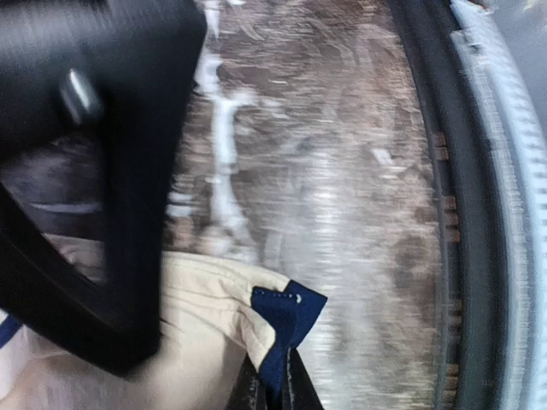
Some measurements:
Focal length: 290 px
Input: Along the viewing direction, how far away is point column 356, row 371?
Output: Looking through the camera, point column 356, row 371 is about 100 mm away.
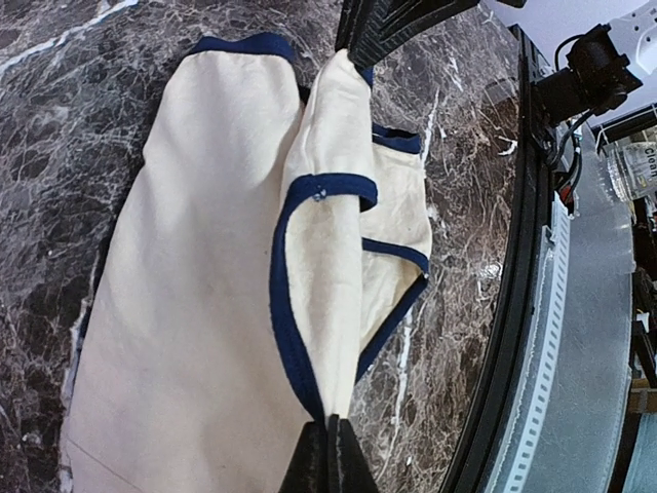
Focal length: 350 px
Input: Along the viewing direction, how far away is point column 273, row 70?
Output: Looking through the camera, point column 273, row 70 is about 138 mm away.
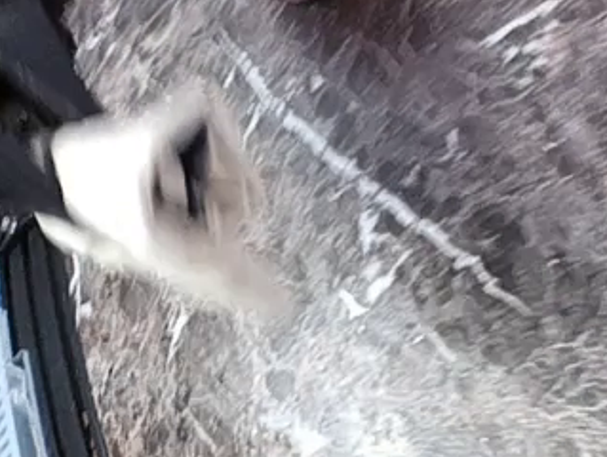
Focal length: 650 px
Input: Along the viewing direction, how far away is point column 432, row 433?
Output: Looking through the camera, point column 432, row 433 is about 246 mm away.
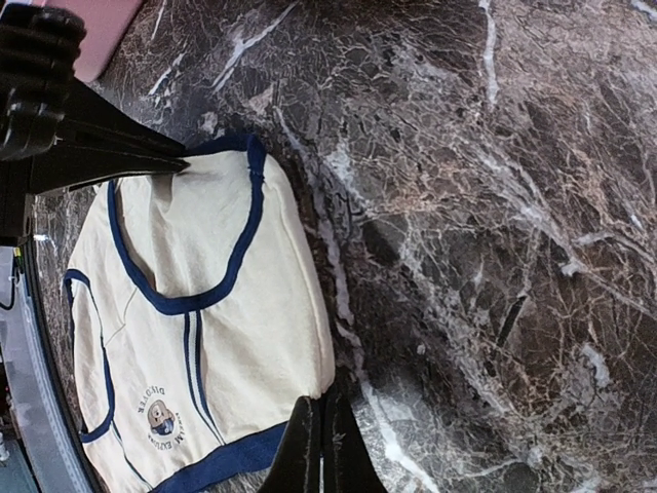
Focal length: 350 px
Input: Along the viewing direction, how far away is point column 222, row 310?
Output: Looking through the camera, point column 222, row 310 is about 150 mm away.
